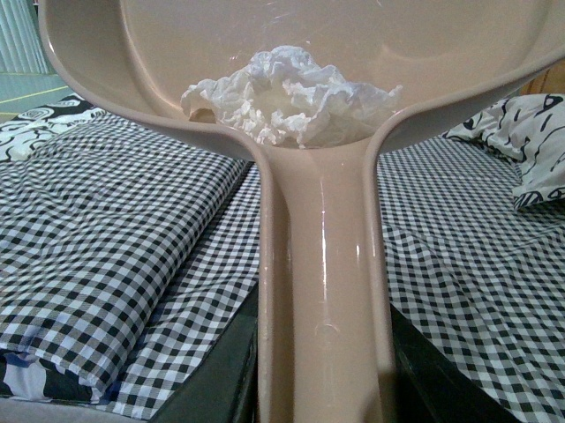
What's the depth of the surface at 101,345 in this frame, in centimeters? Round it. approximately 40 cm
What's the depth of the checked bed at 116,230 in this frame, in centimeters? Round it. approximately 53 cm
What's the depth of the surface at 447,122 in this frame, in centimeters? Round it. approximately 10 cm
